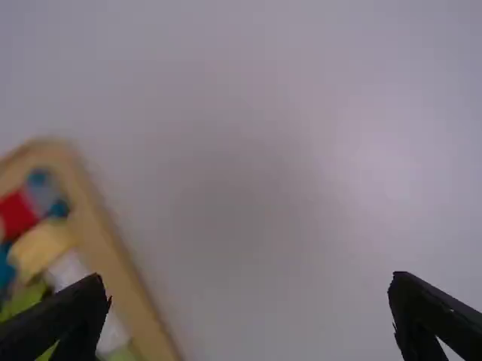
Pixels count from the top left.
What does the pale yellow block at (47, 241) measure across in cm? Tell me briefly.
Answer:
Just about 3.3 centimetres.
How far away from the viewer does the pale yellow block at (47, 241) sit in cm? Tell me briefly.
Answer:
Roughly 25.7 centimetres from the viewpoint.
